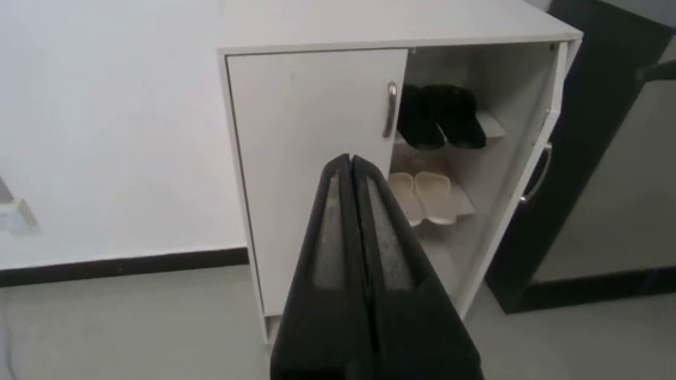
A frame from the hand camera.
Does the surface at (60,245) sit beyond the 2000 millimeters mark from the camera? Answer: No
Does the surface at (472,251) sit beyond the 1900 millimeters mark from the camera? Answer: No
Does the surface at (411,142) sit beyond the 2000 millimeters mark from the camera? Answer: No
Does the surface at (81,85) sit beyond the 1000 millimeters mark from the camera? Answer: No
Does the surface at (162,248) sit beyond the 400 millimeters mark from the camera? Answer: Yes
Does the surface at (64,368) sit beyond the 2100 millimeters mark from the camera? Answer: No
